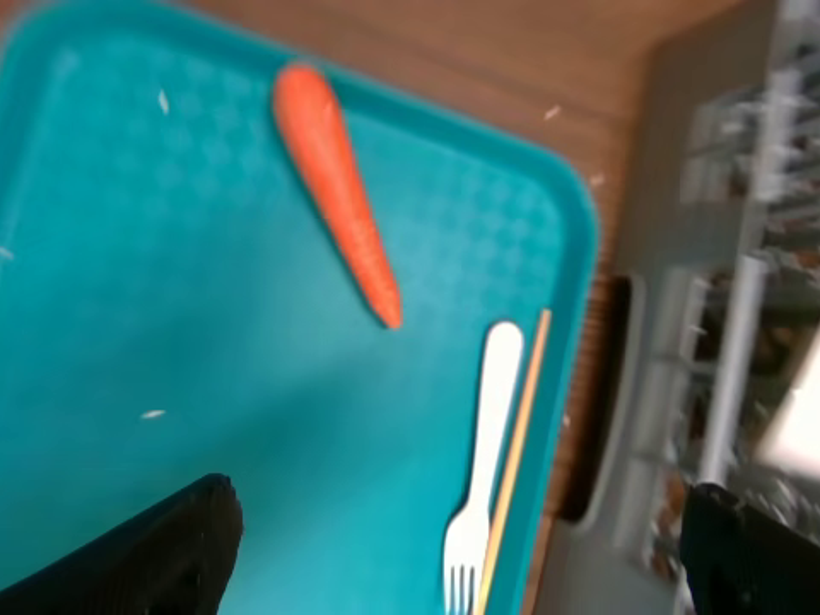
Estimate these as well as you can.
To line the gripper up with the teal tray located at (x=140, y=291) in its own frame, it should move 15.2 cm to the left and 3.5 cm down.
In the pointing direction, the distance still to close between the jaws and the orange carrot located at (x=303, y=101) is 20.4 cm.
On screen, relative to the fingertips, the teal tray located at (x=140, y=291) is higher.
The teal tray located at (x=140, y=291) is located 22.8 cm from the end effector's fingertips.
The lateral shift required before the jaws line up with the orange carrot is 7.4 cm to the left.
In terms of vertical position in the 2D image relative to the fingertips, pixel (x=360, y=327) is further up.
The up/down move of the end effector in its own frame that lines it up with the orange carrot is 4.5 cm up.
